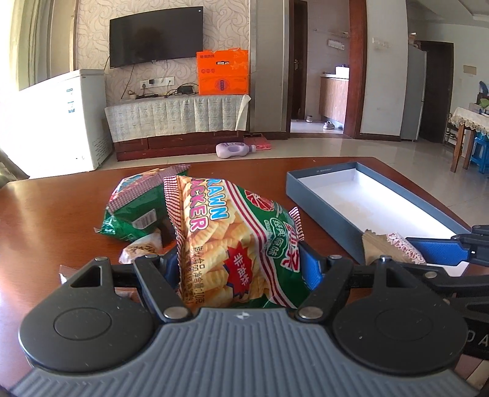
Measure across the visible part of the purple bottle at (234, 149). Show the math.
True size ≈ 34.8 cm
Edge pixels: (216, 151), (256, 148)
Size in pixels = √((256 − 216)² + (151 − 148)²) = 40 px
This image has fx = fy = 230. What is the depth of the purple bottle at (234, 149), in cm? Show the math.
Depth = focal length × true size ÷ size in pixels = 230 × 34.8 ÷ 40 = 200.1 cm
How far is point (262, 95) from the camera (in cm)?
218.2
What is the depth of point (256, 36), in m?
1.868
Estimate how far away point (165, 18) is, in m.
1.587
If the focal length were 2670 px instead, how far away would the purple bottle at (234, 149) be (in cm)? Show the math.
Depth = focal length × true size ÷ size in pixels = 2670 × 34.8 ÷ 40 = 2322.9 cm
